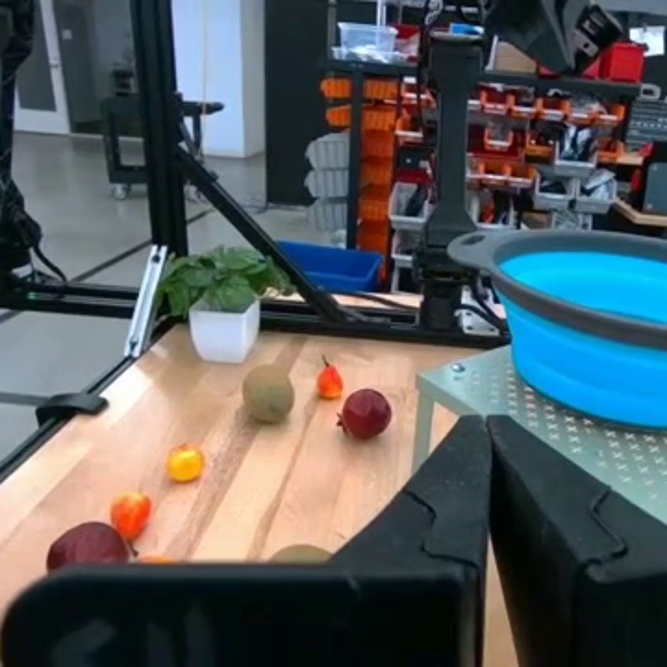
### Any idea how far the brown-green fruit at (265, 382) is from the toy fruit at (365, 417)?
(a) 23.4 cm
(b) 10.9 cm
b

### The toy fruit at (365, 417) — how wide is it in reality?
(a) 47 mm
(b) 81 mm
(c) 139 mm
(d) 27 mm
a

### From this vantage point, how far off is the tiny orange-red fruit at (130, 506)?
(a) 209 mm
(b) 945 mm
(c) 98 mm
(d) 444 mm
d

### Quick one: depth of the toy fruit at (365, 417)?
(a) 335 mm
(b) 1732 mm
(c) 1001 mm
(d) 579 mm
d

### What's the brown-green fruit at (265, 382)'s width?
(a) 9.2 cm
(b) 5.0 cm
b

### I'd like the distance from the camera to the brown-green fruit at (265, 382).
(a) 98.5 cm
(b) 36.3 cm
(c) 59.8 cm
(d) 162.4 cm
c

